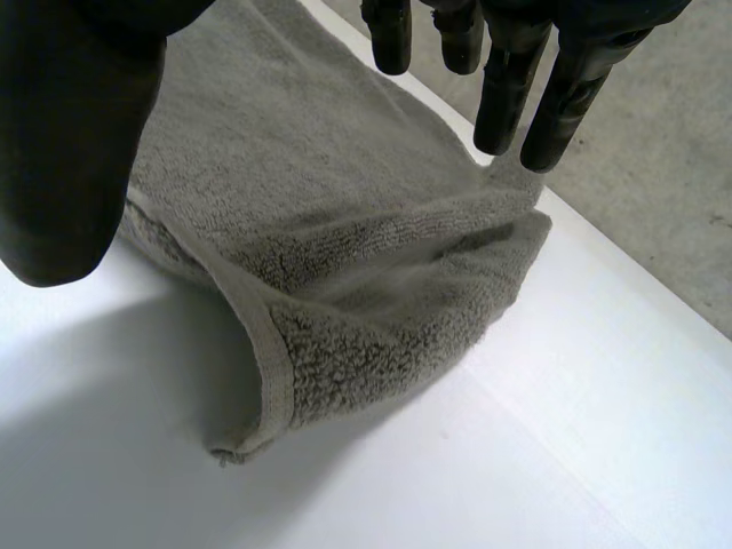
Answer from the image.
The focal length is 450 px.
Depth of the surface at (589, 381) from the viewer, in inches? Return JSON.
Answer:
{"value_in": 16.4}
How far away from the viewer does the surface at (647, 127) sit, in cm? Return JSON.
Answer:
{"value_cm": 60.6}
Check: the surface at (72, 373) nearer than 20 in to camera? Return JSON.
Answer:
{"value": true}
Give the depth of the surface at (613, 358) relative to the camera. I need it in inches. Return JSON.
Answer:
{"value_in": 17.8}
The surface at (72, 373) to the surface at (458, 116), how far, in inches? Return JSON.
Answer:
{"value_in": 25.2}
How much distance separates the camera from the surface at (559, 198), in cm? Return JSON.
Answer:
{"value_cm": 67.3}
